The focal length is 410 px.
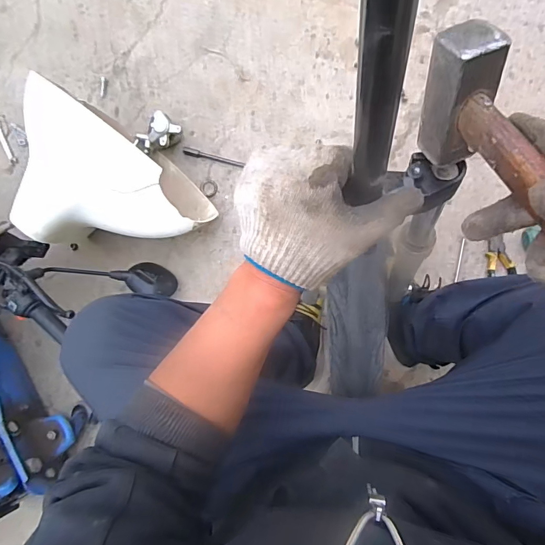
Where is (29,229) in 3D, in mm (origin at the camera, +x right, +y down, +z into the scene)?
(-464, -77, 850)

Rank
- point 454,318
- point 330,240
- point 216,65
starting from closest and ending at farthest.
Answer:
point 330,240
point 454,318
point 216,65

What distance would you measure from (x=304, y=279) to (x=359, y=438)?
21.8 cm

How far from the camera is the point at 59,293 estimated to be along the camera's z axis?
1.08 metres

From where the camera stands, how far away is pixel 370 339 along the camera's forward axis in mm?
520

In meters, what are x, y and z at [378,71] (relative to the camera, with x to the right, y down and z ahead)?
(0.055, -0.101, 0.218)

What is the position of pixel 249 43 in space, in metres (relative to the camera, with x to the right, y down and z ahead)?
(-0.048, -0.524, 1.026)

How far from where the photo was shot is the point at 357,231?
0.33 metres

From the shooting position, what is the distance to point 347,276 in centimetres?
51.6

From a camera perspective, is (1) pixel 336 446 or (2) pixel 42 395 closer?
(1) pixel 336 446

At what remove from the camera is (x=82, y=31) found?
1112 millimetres

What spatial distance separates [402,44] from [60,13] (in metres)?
1.21

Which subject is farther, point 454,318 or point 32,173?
point 32,173

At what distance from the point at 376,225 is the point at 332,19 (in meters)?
0.86

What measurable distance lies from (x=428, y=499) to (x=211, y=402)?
0.22 meters

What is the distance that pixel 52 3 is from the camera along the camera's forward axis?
1137mm

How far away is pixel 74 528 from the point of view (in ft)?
0.88

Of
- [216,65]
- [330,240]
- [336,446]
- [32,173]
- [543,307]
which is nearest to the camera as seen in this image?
[330,240]

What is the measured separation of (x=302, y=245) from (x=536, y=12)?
98.5cm

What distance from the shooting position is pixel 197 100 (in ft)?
3.37

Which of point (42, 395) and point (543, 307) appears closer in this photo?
point (543, 307)

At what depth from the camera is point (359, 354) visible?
1.730ft

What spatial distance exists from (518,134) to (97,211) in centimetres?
78.4
